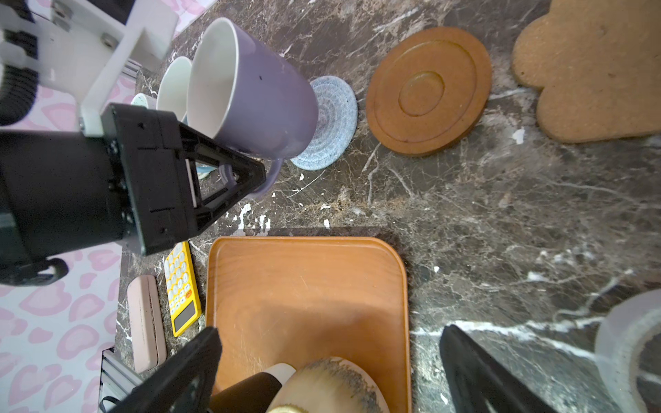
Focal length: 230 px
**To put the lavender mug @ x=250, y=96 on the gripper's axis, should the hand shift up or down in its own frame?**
up

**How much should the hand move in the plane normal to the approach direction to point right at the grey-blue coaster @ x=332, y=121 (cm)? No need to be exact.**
right 1 centimeter, then up 5 centimeters

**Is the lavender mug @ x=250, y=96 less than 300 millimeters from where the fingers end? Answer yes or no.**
yes

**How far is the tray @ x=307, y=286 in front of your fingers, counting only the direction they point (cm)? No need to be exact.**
about 14 centimeters

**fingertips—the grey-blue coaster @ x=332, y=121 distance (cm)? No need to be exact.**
about 23 centimeters

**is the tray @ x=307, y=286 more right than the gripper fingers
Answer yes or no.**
no

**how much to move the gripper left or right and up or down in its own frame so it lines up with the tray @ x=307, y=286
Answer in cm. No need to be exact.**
left 2 centimeters / down 11 centimeters

